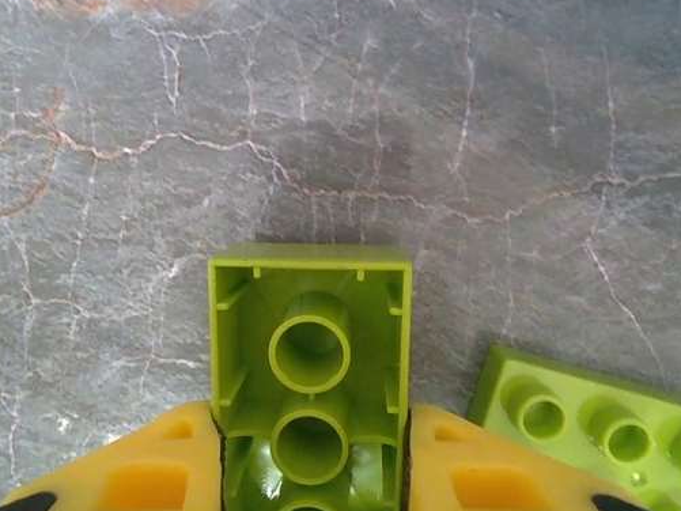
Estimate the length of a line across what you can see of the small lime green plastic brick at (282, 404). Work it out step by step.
Real size: about 3.1 cm
Endpoints: (212, 404), (407, 404)
Size in the image = 407 - 212 = 195 px
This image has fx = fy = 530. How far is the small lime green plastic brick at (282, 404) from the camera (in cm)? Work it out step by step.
Distance = focal length * real size / size in the image = 530 * 3.1 / 195 = 8.4 cm
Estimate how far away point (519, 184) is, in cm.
10.3
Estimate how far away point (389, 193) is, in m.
0.104
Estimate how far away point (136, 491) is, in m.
0.070
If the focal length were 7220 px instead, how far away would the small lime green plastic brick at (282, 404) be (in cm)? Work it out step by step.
Distance = focal length * real size / size in the image = 7220 * 3.1 / 195 = 114.8 cm
